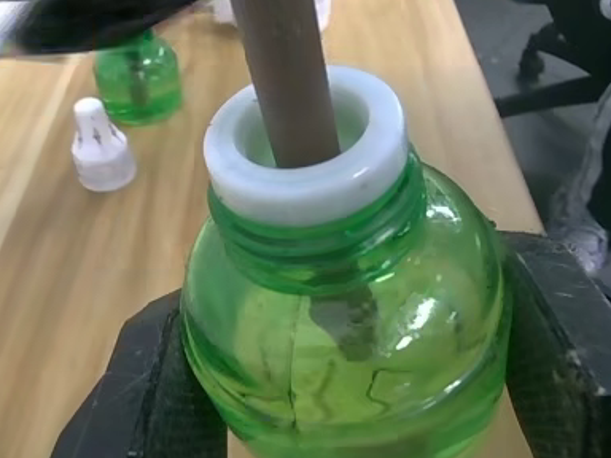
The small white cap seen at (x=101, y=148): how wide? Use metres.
approximately 0.026 m
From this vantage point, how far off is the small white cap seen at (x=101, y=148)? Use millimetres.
approximately 304 mm
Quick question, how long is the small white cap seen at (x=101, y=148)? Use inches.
approximately 1.8 in
